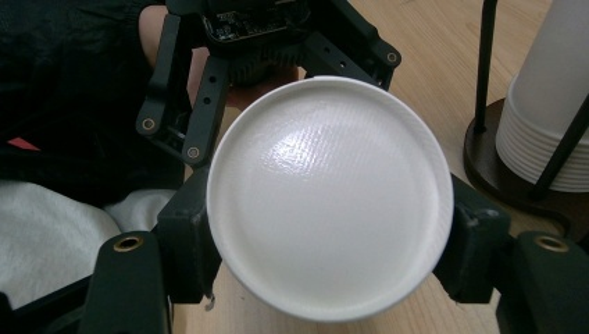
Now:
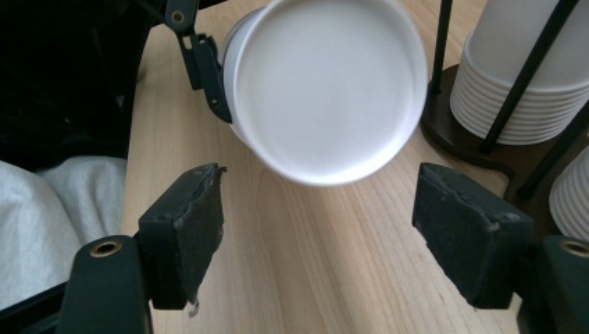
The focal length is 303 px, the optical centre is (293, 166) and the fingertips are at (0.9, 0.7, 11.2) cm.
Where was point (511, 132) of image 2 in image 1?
[565, 181]
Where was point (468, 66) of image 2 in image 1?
[513, 112]
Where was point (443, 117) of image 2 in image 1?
[489, 158]
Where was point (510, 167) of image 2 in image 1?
[566, 217]
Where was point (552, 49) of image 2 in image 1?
out of view
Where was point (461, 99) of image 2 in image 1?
[507, 143]
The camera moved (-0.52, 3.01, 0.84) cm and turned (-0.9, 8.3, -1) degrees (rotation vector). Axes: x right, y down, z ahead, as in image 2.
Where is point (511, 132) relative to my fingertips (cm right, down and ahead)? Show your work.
In image 1: (565, 181)
Lens distortion: small
Corrected for the turn = (565, 181) rotated by (0.9, -8.3, 1) degrees = (494, 179)
Shift in y = 179 - 132 = 47 px
Pixels from centre = 179 - 166 = 13 px
Depth = (focal length * move down - pixels from centre * move ahead) / shift = (303 * 3.01 - 13 * 0.84) / 47 = (912.03 - 10.92) / 47 = 901.11 / 47 = 19.2 cm
Right of the camera ~ 14.0 cm
Down from the camera ~ -2.2 cm
Offset = (right, down, depth) - fingertips = (14.0, -2.2, 19.2) - (0.9, 0.7, 11.2) = (13.1, -2.9, 8.0) cm
Between the fingers? no
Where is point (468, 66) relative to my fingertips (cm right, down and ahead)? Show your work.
In image 1: (513, 112)
Lens distortion: small
Corrected for the turn = (513, 112) rotated by (0.9, -8.3, 1) degrees = (453, 115)
Shift in y = 115 - 66 = 49 px
Pixels from centre = 115 - 166 = -51 px
Depth = (focal length * move down - pixels from centre * move ahead) / shift = (303 * 3.01 - (-51) * 0.84) / 49 = (912.03 - (-42.84)) / 49 = 954.87 / 49 = 19.5 cm
Right of the camera ~ 11.4 cm
Down from the camera ~ -6.5 cm
Offset = (right, down, depth) - fingertips = (11.4, -6.5, 19.5) - (0.9, 0.7, 11.2) = (10.5, -7.2, 8.3) cm
Between the fingers? no
